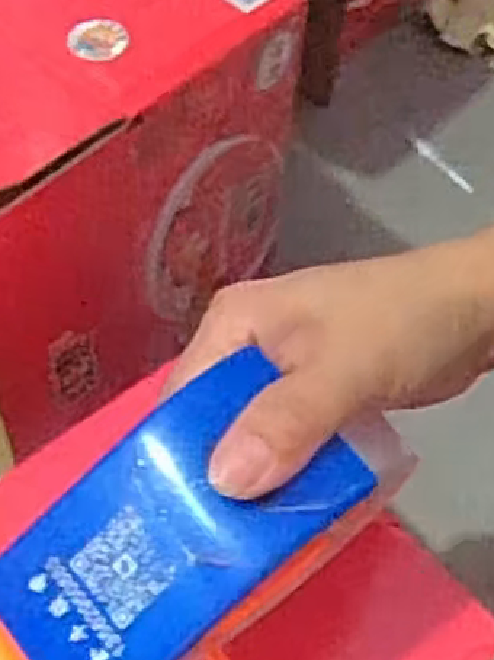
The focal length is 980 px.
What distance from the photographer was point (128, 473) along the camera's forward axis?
28.9cm

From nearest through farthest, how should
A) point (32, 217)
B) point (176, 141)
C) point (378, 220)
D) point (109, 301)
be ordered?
1. point (32, 217)
2. point (176, 141)
3. point (109, 301)
4. point (378, 220)

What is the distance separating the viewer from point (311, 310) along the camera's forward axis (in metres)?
0.316

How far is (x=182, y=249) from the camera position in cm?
52.1

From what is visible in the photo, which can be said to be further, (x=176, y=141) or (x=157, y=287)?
(x=157, y=287)

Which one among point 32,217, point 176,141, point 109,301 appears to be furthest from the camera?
point 109,301

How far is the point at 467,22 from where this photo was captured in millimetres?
843

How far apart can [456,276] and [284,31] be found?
0.618ft

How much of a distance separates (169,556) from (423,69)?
0.647 meters

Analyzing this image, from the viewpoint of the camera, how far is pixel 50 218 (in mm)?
414

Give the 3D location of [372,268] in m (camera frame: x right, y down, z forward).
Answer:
(0.041, -0.020, 0.324)

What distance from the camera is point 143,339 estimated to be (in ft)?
1.849

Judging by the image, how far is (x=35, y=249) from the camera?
42.0 cm

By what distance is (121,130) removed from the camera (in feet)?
1.346

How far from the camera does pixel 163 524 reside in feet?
0.923

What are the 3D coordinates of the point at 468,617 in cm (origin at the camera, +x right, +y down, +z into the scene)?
(8.7, 11.3, 38.6)

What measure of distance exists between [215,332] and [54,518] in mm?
79

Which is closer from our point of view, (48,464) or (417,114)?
(48,464)

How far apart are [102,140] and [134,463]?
0.550 ft

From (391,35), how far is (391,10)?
0.81 inches

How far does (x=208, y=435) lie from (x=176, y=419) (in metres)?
0.011

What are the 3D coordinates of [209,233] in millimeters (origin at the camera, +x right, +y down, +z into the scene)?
(-20, -51, 530)
